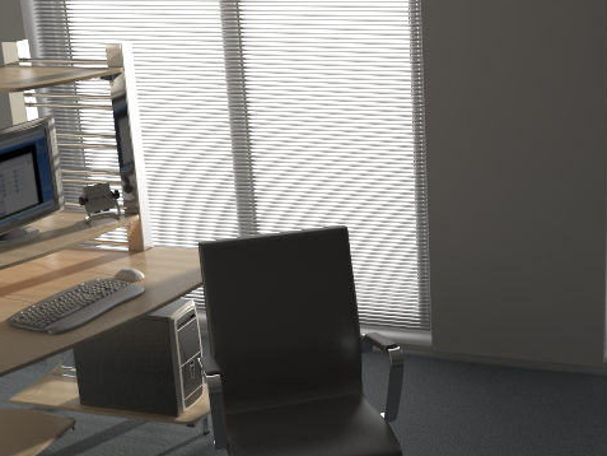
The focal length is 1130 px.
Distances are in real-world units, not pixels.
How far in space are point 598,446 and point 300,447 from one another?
1.51 meters

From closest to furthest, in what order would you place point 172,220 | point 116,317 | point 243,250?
point 243,250 < point 116,317 < point 172,220

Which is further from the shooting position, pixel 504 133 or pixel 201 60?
pixel 201 60

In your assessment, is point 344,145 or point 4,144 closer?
point 4,144

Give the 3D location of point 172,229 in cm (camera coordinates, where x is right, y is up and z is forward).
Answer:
(-64, -1, 570)

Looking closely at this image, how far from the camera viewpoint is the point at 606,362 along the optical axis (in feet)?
16.1

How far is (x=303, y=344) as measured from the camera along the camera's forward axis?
12.1 feet

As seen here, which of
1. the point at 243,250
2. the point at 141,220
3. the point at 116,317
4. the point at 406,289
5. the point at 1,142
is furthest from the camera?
the point at 406,289

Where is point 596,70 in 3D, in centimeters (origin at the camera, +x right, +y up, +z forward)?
(120, 65, 455)

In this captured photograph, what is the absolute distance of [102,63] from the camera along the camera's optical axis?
14.8 ft

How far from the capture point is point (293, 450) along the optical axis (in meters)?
3.33

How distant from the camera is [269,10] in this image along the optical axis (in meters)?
5.13

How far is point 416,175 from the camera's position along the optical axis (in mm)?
5102

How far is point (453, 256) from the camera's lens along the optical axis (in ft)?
16.6

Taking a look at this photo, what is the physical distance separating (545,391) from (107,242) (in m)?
1.95

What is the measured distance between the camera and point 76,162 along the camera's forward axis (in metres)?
5.81

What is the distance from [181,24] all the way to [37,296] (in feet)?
5.83

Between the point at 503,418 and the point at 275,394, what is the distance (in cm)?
128

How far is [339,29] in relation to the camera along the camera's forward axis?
502cm

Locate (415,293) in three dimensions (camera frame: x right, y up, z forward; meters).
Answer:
(0.52, -0.31, 5.25)

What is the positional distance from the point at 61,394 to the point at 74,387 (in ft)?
0.22

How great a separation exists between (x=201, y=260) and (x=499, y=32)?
5.86ft

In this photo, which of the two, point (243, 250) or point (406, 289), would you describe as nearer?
point (243, 250)
